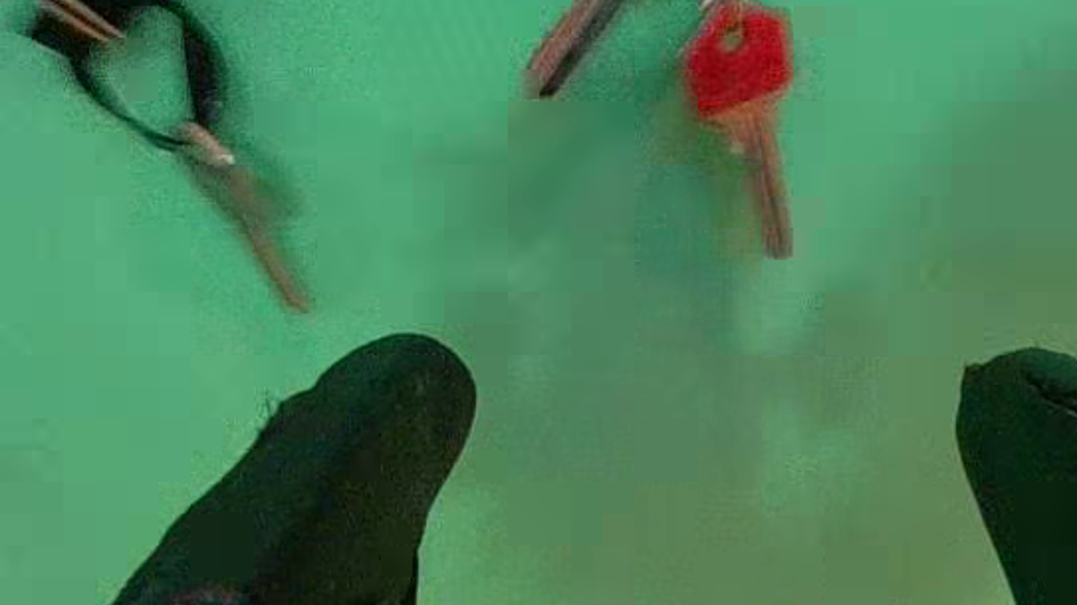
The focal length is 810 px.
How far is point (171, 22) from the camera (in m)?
0.130
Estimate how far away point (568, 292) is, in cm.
17.3
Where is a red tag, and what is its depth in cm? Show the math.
Position in the image: (738, 56)
Opposite edges: (686, 72), (788, 38)
Size in the image = √((788 − 686)² + (72 − 38)²) = 108 px
Real size ≈ 1.8 cm
Depth = focal length × real size / size in the image = 810 × 1.8 / 108 = 13.5 cm
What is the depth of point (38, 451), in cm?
17.9
